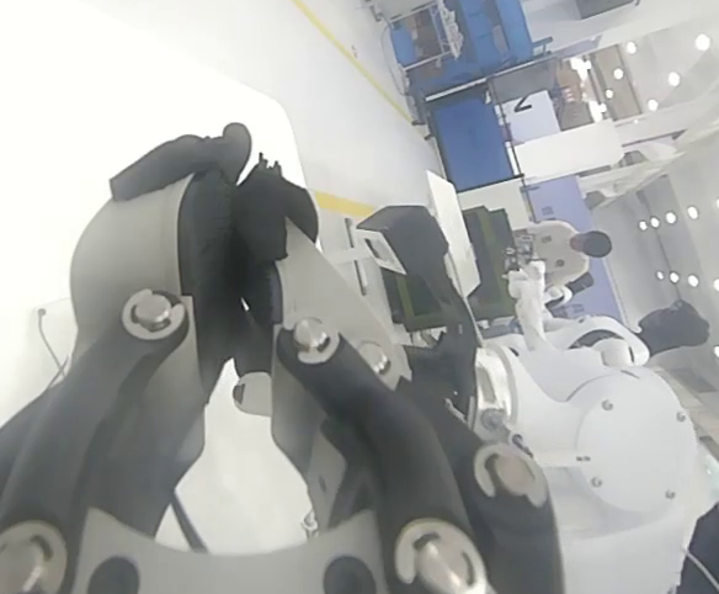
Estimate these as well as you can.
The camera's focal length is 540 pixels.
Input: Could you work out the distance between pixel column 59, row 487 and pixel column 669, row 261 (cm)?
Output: It's about 788.7 cm.
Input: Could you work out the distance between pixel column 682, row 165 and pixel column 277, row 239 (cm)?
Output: It's about 795.6 cm.
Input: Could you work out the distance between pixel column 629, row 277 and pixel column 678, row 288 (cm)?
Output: It's about 51.5 cm.
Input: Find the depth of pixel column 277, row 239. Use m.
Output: 0.115 m, roughly.
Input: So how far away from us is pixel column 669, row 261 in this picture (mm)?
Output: Its depth is about 7159 mm.
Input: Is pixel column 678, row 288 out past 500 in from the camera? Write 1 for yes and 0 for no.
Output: 0
